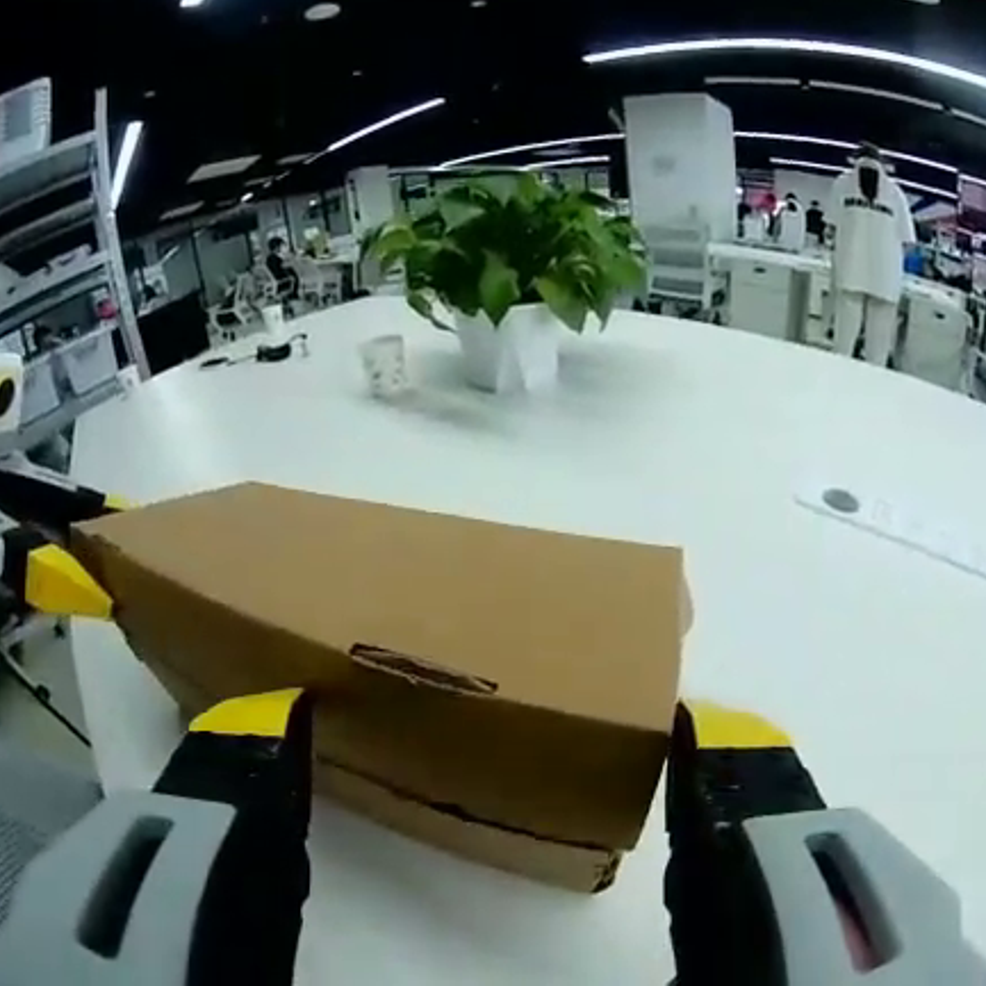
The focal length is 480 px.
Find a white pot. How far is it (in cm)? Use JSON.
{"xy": [511, 358], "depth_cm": 63.8}
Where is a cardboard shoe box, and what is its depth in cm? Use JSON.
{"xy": [490, 666], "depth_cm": 10.4}
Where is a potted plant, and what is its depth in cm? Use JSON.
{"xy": [520, 263], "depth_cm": 55.1}
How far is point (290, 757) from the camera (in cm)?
8.6
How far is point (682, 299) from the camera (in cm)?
285.4
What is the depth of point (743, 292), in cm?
255.5
